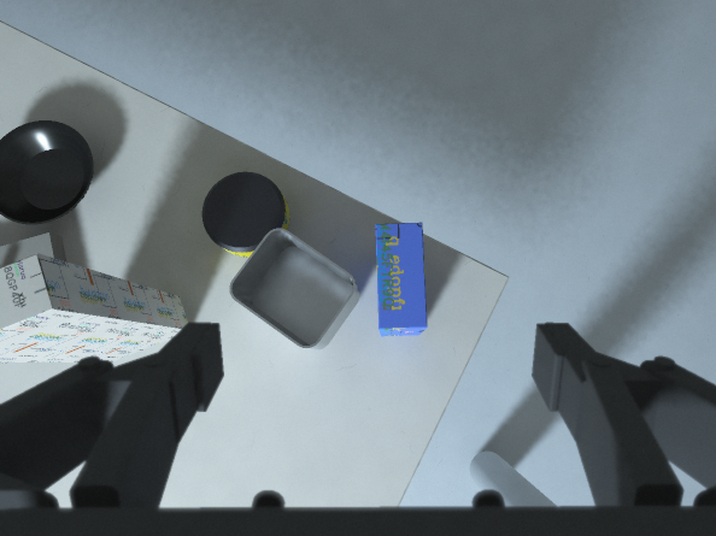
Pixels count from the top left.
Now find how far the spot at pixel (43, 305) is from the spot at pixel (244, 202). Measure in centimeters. 25
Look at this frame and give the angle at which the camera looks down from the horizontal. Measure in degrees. 80
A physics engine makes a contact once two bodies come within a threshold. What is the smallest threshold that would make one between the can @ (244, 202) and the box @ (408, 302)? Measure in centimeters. 10
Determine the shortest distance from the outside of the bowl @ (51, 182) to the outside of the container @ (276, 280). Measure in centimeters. 19
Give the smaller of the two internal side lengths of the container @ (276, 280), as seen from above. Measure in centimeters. 8
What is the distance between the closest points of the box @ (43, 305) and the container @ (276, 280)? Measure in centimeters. 7
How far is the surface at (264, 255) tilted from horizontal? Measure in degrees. 90
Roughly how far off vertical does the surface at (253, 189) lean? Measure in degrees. 90
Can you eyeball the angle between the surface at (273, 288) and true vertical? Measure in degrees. 90
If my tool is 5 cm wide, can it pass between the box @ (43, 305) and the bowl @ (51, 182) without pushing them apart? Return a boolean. True
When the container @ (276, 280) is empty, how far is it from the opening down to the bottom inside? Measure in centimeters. 7
